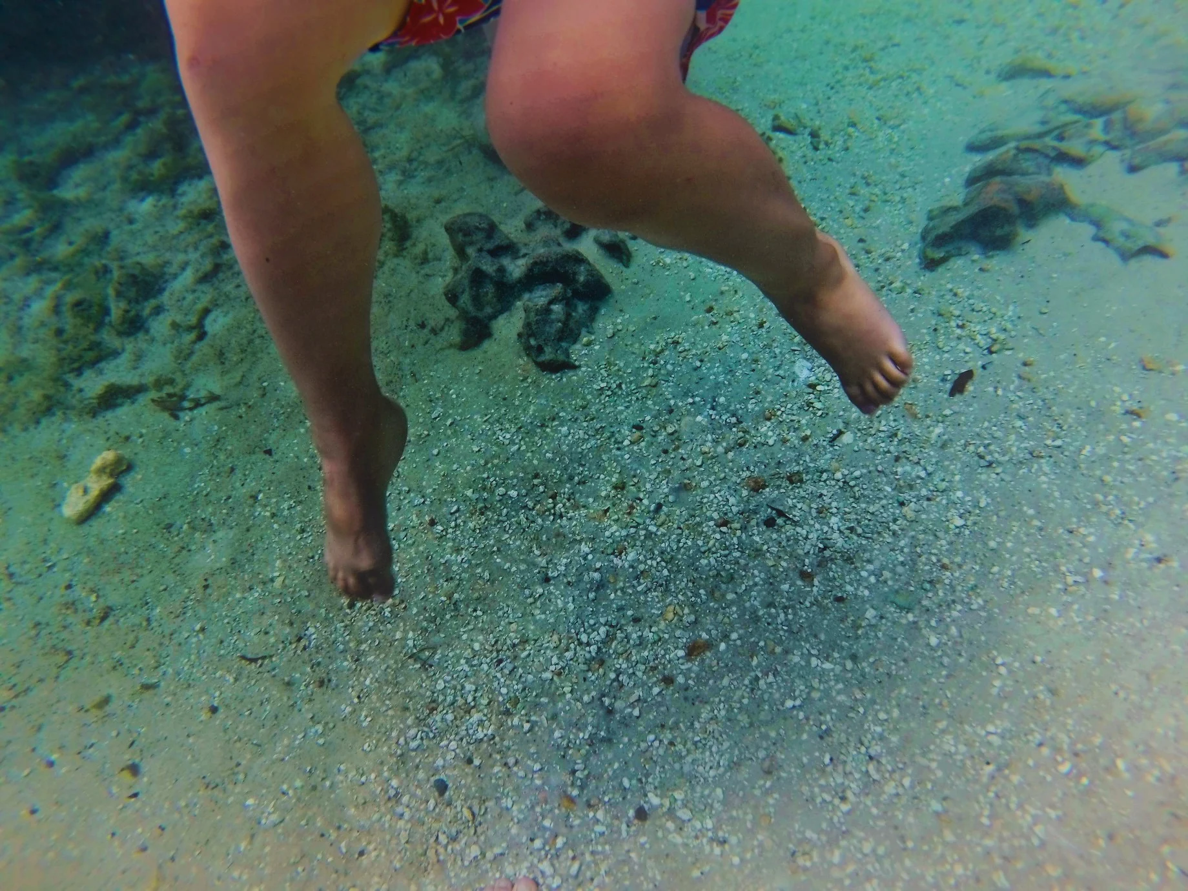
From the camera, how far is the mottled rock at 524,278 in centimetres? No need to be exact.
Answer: 104 cm.
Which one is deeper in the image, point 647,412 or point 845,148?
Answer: Point 845,148.
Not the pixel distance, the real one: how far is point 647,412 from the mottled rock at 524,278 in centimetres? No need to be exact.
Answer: 30 cm.
